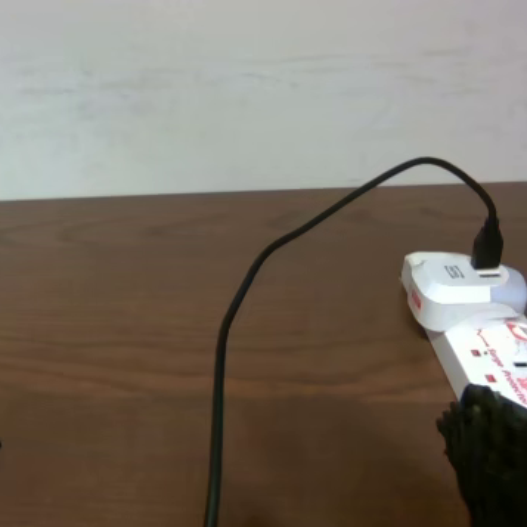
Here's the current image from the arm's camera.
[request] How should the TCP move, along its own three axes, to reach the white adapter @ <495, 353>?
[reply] Right 181 millimetres, down 102 millimetres and forward 175 millimetres.
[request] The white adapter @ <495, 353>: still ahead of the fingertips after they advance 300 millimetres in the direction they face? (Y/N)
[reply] N.
